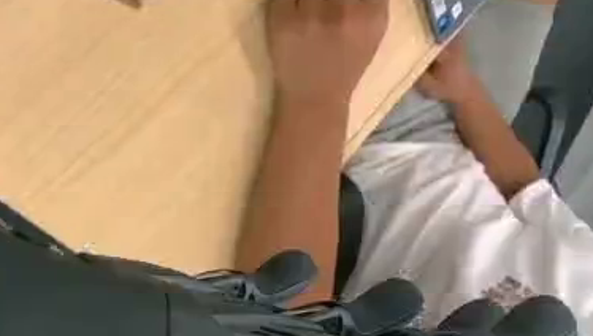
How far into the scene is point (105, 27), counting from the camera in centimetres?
Approximately 46.6 centimeters.
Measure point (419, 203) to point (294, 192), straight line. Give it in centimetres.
Approximately 36.3 centimeters.
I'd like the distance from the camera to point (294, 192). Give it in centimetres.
Approximately 57.4 centimeters.
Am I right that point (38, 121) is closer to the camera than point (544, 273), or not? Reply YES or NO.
YES.
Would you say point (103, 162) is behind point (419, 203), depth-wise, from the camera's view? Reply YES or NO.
NO.
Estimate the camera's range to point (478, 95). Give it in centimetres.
Approximately 97.3 centimeters.
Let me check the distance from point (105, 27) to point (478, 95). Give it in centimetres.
Approximately 63.9 centimeters.
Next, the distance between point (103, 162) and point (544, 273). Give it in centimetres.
Approximately 58.0 centimeters.
